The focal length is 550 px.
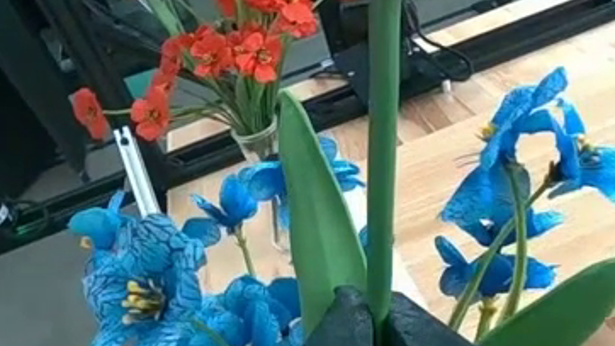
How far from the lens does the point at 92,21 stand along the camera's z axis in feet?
2.13

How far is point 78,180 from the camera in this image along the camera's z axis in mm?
2733

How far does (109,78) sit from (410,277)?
500 mm

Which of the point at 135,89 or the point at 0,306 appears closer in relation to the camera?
the point at 135,89

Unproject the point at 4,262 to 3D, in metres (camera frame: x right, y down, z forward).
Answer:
(-1.273, 0.378, 2.332)

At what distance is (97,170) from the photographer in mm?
2766

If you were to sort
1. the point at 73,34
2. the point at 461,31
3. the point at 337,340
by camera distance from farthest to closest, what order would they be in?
the point at 461,31
the point at 73,34
the point at 337,340

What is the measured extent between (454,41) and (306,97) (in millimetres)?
252

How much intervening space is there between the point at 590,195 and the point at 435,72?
472 millimetres

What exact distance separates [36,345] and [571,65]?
1.82 metres

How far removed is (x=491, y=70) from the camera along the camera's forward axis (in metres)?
0.78

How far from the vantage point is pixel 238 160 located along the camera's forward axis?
0.77m

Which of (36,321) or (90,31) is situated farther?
(36,321)

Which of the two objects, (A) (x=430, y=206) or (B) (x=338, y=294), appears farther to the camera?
(A) (x=430, y=206)

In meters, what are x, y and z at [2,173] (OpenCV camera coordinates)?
(-1.460, 0.008, 2.693)

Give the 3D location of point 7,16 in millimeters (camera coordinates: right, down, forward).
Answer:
(-1415, -739, 2707)

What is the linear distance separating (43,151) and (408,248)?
9.862ft

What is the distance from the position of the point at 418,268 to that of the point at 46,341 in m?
1.84

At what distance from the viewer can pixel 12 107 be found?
2798 millimetres

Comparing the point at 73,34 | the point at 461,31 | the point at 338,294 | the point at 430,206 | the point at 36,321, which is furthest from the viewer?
the point at 36,321

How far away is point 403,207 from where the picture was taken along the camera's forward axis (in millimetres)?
364

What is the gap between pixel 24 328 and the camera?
1.92 metres

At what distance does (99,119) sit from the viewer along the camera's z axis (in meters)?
0.42
